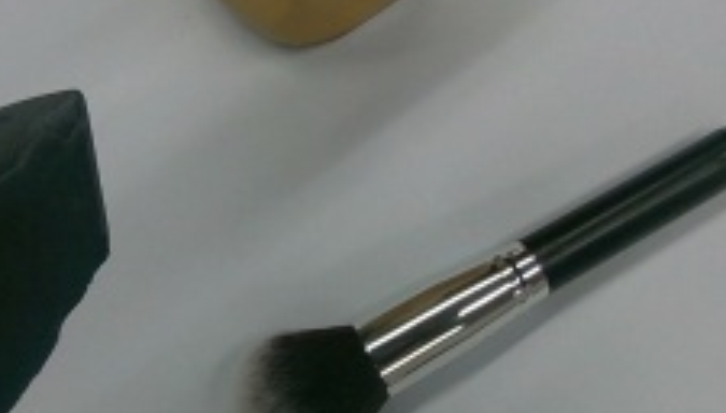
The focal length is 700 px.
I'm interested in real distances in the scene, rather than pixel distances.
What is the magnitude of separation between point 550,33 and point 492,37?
1.9 centimetres

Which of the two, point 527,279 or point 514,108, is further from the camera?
point 514,108

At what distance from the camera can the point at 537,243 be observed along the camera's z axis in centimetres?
19.0

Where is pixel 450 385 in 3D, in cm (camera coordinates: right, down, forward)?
(2.3, 4.8, 19.2)

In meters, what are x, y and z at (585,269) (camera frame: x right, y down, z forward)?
(0.061, 0.017, 0.191)

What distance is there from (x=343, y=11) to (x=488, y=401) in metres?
0.12

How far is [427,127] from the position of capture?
0.21 meters

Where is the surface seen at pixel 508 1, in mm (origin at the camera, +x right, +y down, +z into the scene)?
(48, -68, 227)

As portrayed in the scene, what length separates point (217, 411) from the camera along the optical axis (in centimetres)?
19.0

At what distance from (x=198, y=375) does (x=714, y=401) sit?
5.47 inches

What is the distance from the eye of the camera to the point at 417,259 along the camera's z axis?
20.2 centimetres

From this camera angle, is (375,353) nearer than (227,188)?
Yes

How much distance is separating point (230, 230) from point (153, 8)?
0.265 ft

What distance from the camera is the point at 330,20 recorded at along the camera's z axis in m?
0.20

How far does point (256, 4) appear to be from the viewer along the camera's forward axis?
0.20m

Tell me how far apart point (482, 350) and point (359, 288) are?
0.123 ft

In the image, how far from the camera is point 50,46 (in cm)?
22.2

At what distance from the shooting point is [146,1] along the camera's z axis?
227 millimetres

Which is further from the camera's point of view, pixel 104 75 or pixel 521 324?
pixel 104 75

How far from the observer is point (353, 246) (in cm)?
20.3

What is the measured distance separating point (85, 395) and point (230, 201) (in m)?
0.06
